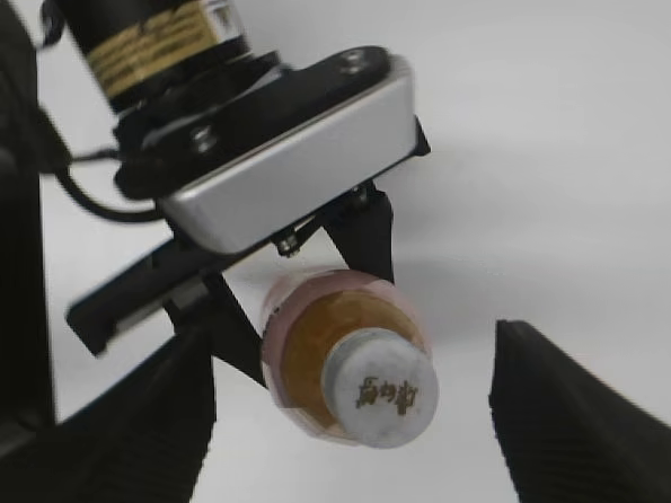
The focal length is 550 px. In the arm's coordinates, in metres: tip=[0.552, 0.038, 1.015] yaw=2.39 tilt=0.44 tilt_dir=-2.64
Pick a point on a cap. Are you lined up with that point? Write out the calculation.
Cap: at (378, 393)
Where the gripper would land: (336, 337)
Error right in the picture ≈ 0.010 m
Error up in the picture ≈ -0.014 m
Picture right, in the arm's axes = (cos(yaw), sin(yaw)) = (cos(2.39), sin(2.39)) = (-0.731, 0.683)
Picture up, in the arm's axes = (-sin(yaw), cos(yaw)) = (-0.683, -0.731)
Move = error right · picture right + error up · picture up = 0.010 · (-0.731, 0.683) + (-0.014) · (-0.683, -0.731) = (0.002, 0.017) m
New position = tip + move = (0.552, 0.038) + (0.002, 0.017) = (0.554, 0.055) m
Distance to move = √(0.002² + 0.017²) = 0.017 m
Lined up (within 0.02 m)? 0.017 < 0.02, so yes
